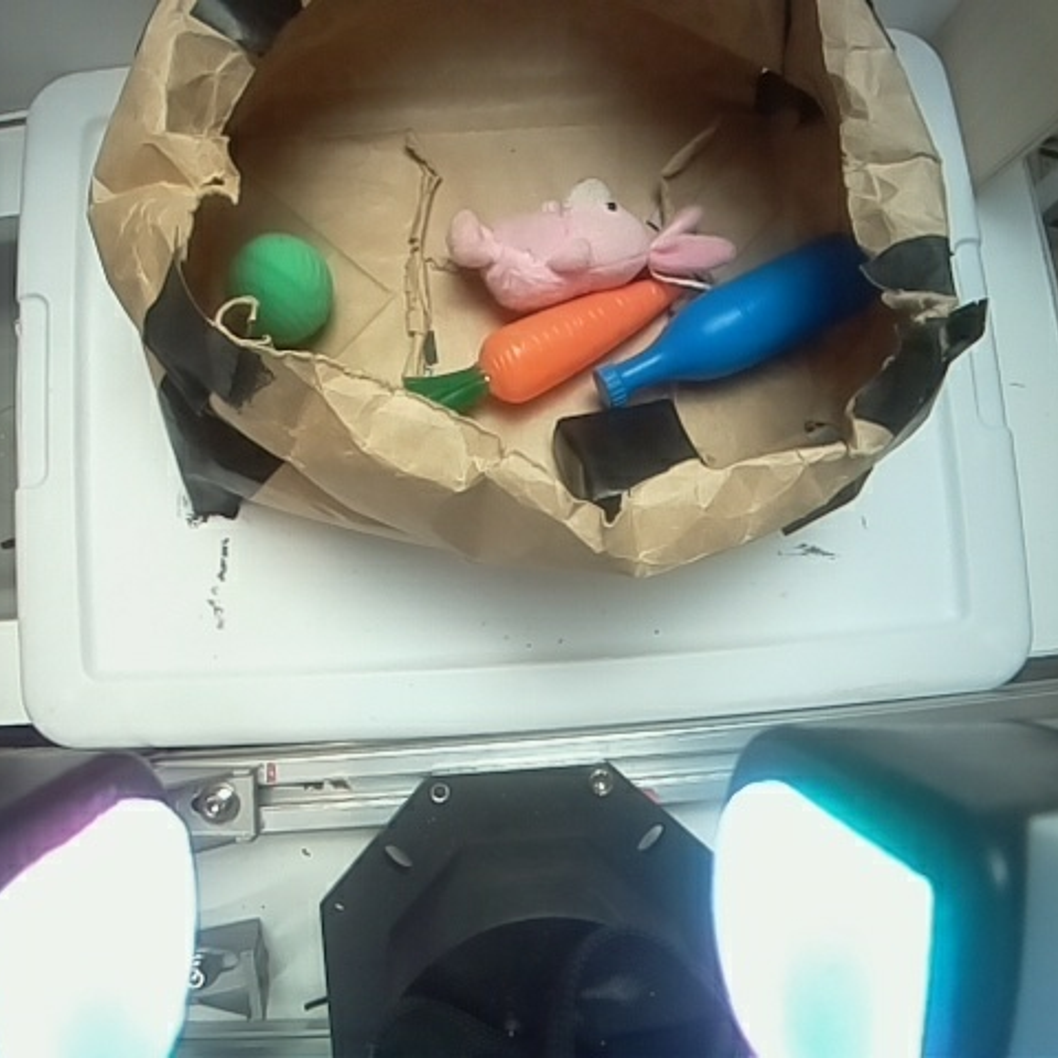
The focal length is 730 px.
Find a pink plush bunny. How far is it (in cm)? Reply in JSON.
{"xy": [563, 252], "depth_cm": 26.2}
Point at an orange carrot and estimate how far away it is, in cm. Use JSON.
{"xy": [552, 342], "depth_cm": 27.7}
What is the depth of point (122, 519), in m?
0.294
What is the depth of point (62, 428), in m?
0.298
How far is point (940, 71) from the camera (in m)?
0.295
